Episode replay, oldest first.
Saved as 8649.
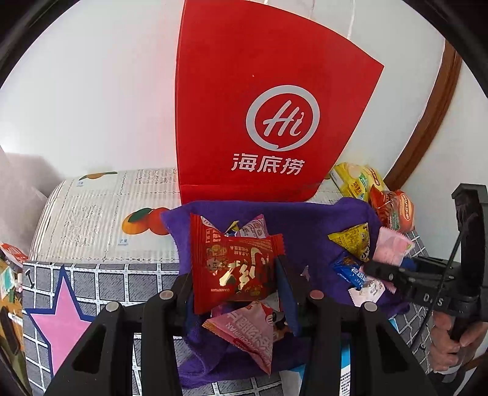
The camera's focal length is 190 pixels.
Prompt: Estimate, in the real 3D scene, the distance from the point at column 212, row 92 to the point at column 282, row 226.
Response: 19.9 cm

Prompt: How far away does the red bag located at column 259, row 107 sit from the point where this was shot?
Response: 16.3 cm

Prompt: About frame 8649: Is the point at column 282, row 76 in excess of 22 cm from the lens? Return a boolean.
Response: False

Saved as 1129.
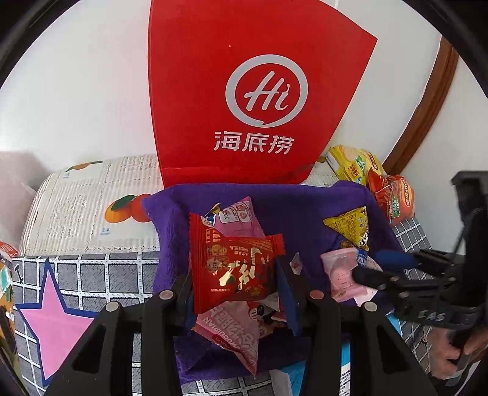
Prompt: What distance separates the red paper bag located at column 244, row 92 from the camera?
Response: 14.9 cm

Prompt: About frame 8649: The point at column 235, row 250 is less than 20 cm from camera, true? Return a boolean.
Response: True

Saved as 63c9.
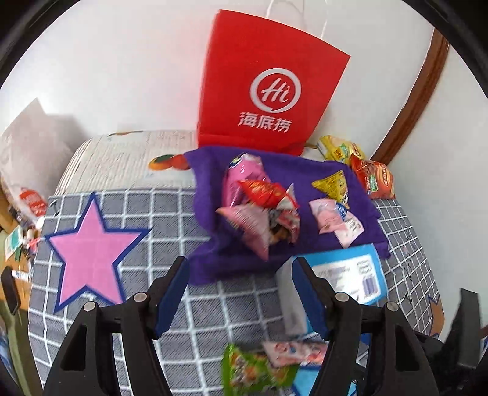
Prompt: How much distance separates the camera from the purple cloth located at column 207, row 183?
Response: 26.1 cm

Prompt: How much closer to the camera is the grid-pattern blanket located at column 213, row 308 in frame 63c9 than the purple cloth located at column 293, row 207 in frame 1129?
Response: 6.4 cm

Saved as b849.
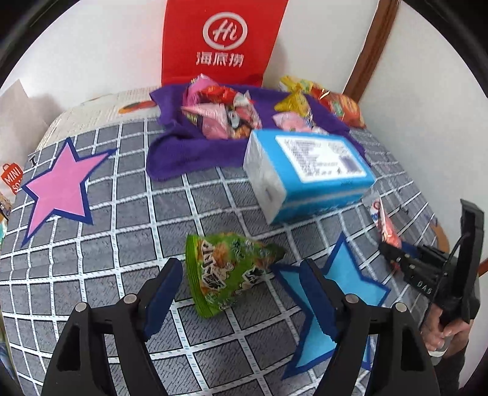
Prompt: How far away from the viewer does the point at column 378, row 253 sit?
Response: 19.7 cm

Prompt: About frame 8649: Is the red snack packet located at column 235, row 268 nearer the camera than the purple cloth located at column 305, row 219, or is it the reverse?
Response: The red snack packet

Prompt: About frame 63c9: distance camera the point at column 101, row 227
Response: 21.1 cm

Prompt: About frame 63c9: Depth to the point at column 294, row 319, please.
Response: 17.8 cm

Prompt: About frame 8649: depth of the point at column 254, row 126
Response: 18.0 cm

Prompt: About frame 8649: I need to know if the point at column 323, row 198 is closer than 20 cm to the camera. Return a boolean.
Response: False

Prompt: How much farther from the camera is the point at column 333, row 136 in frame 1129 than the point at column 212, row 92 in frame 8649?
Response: 22.9 cm

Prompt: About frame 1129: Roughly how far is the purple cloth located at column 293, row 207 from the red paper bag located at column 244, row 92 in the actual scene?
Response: 16.9 cm

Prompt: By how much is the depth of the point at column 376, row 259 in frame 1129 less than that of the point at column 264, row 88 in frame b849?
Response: 16.1 cm

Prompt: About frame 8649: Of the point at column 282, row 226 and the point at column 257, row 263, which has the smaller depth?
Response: The point at column 257, row 263

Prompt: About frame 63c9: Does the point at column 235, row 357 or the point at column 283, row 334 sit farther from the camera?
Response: The point at column 283, row 334

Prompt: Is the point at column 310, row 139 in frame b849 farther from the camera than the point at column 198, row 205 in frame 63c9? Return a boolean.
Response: False

